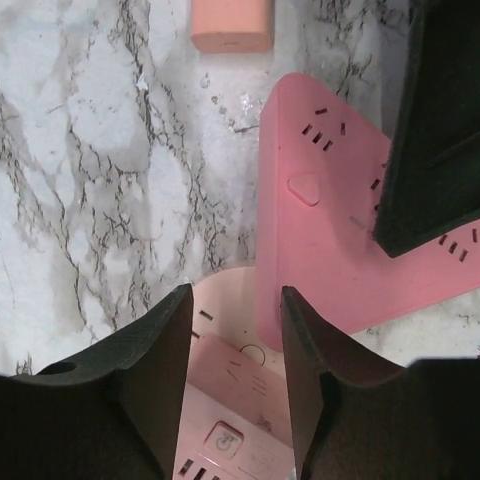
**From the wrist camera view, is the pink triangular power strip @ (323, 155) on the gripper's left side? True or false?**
false

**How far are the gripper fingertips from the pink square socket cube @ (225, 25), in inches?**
5.5 in

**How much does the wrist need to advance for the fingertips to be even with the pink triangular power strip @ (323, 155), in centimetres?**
6.9 cm

